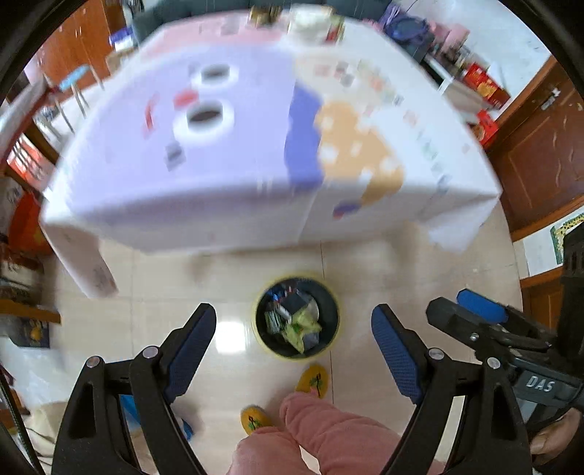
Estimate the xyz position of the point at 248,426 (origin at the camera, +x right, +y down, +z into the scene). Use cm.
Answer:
(-14.4, 60.5, 57.2)

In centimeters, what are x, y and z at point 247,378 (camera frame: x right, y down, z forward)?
(-15.5, 46.2, 69.1)

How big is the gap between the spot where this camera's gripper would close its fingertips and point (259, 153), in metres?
0.131

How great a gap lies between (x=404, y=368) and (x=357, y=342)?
2.604ft

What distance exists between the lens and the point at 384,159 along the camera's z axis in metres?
0.199

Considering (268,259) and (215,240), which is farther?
(268,259)

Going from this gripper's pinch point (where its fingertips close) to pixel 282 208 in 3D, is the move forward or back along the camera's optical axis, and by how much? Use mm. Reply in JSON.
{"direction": "forward", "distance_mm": 120}

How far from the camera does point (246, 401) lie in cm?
66.2

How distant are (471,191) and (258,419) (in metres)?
0.831

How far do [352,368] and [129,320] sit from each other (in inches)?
34.99

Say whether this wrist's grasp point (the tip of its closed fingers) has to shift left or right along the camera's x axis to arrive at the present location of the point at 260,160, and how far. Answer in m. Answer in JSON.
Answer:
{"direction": "left", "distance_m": 0.026}

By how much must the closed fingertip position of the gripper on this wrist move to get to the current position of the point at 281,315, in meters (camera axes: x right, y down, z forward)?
(-0.027, 0.169, 0.529)

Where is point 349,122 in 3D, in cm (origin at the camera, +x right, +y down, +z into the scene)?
(6.3, -13.5, 21.0)

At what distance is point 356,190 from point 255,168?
0.107 metres

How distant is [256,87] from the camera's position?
0.216 meters

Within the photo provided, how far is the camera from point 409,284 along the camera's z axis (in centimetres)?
85.9

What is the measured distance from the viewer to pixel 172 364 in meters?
0.067

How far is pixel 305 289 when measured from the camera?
69.1 centimetres

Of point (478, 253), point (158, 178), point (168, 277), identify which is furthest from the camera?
point (478, 253)

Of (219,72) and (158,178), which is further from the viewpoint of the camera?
(219,72)

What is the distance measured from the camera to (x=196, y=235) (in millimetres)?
299

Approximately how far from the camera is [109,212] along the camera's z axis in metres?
0.189

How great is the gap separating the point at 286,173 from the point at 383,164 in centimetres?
9.7

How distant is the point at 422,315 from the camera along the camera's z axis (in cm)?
82.6

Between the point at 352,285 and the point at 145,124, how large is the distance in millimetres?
811

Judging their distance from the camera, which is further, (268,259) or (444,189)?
(268,259)

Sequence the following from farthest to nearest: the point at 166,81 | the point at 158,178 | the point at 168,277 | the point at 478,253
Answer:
the point at 478,253, the point at 168,277, the point at 166,81, the point at 158,178
